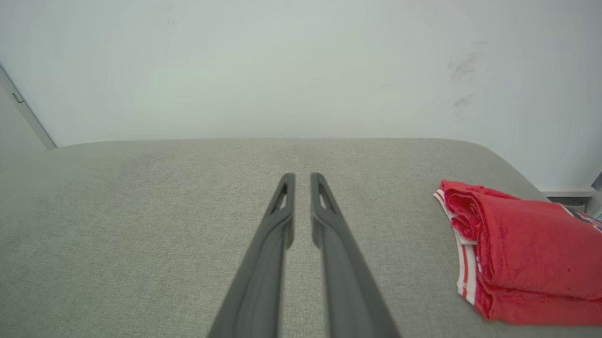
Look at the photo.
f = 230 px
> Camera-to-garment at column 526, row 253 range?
about 21 cm
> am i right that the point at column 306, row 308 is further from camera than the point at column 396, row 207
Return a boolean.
false
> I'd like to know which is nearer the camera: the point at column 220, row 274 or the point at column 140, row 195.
the point at column 220, row 274
